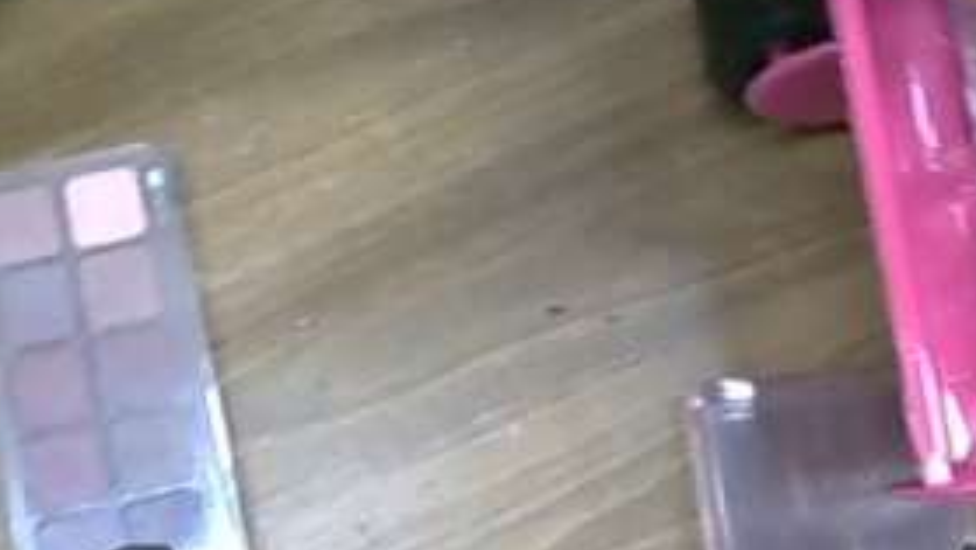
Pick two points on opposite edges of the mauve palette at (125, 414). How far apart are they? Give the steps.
Actual size: about 5.3 cm
Opposite edges: (0, 439), (217, 397)
Apparent size = sqrt((217 - 0)^2 + (439 - 397)^2) = 221 px
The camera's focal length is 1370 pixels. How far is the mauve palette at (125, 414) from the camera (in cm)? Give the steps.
Distance = focal length * actual size / apparent size = 1370 * 5.3 / 221 = 32.9 cm
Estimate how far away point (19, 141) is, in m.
0.350
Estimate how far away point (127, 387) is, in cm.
33.8
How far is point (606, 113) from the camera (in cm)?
36.0
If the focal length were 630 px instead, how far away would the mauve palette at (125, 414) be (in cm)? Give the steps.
Distance = focal length * actual size / apparent size = 630 * 5.3 / 221 = 15.1 cm
